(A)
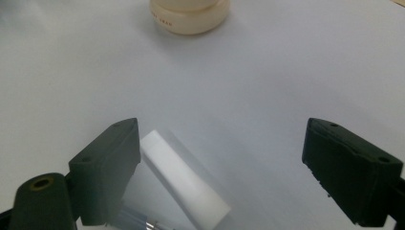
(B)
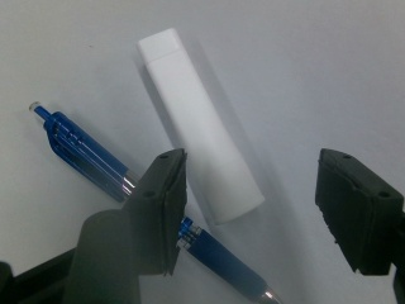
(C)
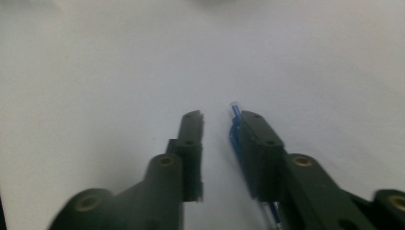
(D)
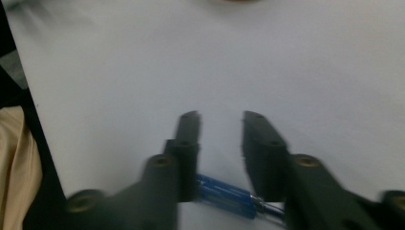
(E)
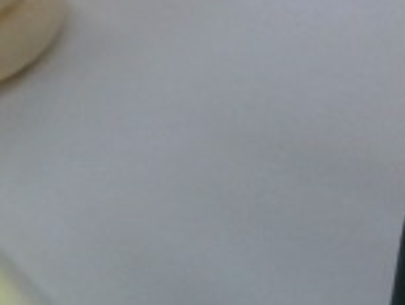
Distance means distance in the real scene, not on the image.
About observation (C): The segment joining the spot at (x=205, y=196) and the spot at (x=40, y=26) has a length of 9 in.
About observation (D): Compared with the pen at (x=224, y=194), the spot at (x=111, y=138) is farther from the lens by 2 in.
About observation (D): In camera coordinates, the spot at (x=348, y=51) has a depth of 7 in.
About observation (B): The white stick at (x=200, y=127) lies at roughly 5 in from the camera.
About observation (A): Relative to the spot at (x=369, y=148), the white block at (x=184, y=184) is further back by 4 in.
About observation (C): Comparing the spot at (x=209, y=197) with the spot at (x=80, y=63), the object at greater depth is the spot at (x=80, y=63).
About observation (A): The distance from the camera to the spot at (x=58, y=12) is 12 in.
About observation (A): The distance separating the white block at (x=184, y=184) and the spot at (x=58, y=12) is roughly 12 in.
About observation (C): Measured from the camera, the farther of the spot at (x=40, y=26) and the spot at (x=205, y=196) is the spot at (x=40, y=26).
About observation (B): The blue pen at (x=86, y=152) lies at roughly 5 in from the camera.
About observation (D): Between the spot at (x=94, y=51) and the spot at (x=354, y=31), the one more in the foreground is the spot at (x=354, y=31).
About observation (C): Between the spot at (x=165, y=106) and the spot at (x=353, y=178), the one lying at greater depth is the spot at (x=165, y=106).
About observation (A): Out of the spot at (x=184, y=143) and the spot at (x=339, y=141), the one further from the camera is the spot at (x=184, y=143).
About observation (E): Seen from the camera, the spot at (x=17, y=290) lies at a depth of 7 in.
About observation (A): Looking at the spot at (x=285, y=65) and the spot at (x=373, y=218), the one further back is the spot at (x=285, y=65).
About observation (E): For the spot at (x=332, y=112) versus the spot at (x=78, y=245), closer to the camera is the spot at (x=78, y=245).
